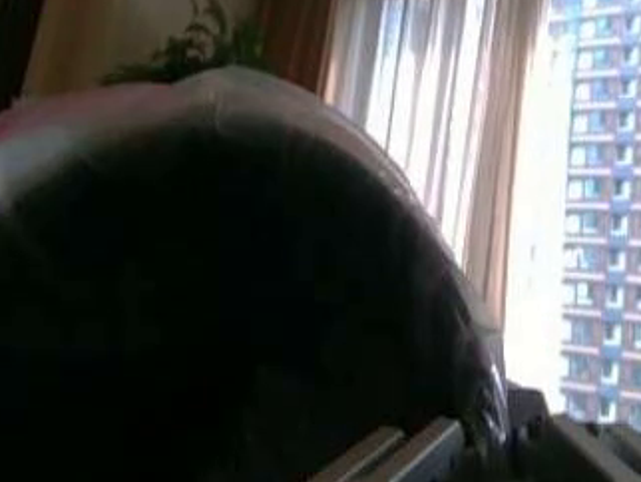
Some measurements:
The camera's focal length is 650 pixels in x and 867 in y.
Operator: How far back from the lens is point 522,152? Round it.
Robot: 274 centimetres.
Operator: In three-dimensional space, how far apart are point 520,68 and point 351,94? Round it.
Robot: 91 centimetres.
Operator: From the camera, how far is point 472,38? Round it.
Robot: 306 centimetres.
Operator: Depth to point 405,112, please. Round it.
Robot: 323 centimetres.
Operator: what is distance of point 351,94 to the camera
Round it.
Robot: 335 centimetres.
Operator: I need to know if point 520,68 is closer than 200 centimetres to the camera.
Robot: No.
